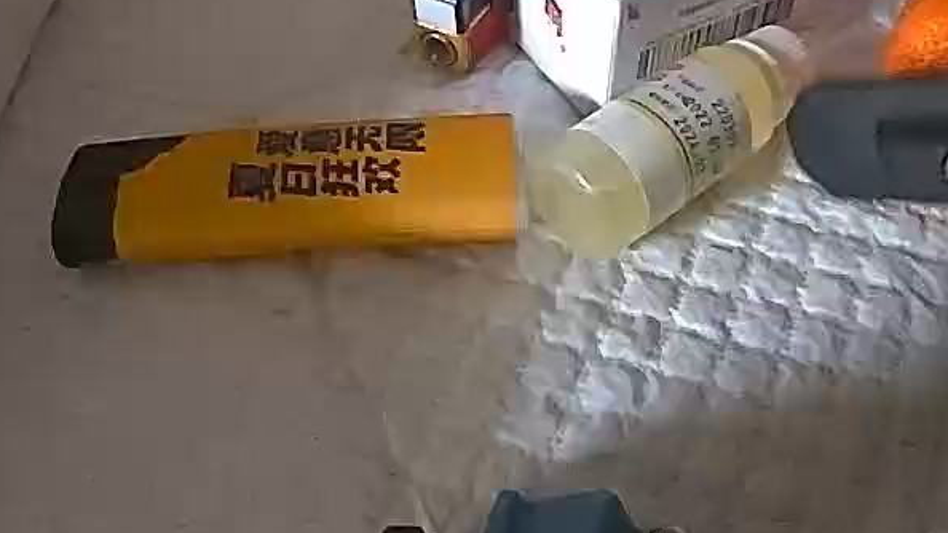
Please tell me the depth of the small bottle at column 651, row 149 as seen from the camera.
14.7 centimeters.
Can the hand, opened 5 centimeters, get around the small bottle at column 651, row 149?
Yes.
